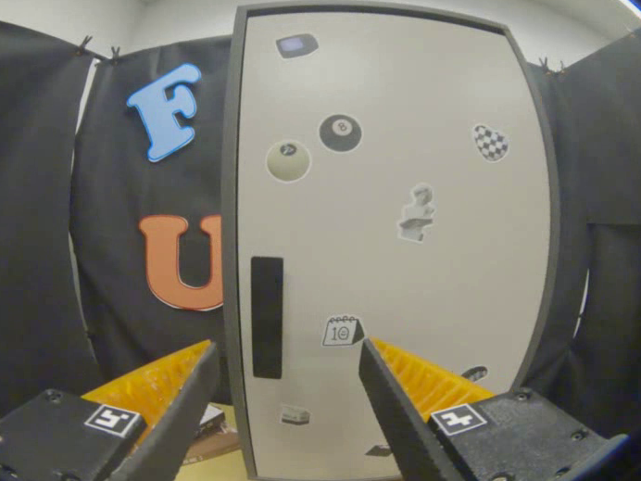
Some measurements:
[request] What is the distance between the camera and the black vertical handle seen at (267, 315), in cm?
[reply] 30.5 centimeters
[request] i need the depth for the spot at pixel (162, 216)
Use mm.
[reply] 812 millimeters
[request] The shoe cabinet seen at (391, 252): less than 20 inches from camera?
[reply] yes
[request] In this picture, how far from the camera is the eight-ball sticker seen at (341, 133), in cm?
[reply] 28.6 centimeters
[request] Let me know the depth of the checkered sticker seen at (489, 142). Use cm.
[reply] 27.9 centimeters
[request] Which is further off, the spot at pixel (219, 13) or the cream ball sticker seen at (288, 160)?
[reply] the spot at pixel (219, 13)
